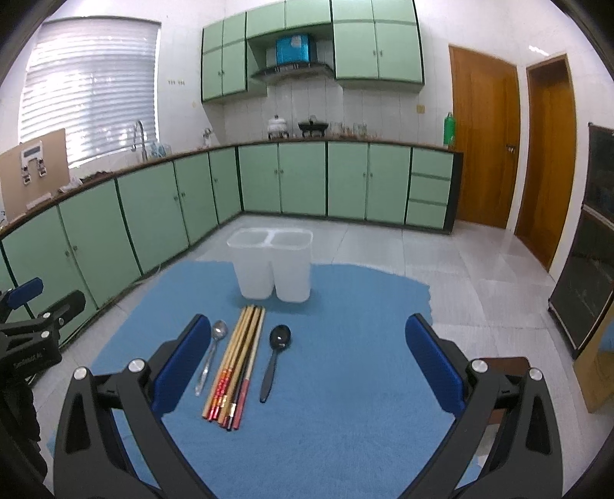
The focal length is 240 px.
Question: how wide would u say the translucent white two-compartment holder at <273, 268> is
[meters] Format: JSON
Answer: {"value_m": 0.146}

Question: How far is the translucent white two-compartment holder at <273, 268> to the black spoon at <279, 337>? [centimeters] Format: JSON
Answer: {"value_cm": 12.6}

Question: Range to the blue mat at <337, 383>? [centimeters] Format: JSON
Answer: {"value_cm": 28.8}

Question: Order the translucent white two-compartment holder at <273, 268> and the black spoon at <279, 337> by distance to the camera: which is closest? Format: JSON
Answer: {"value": "black spoon"}

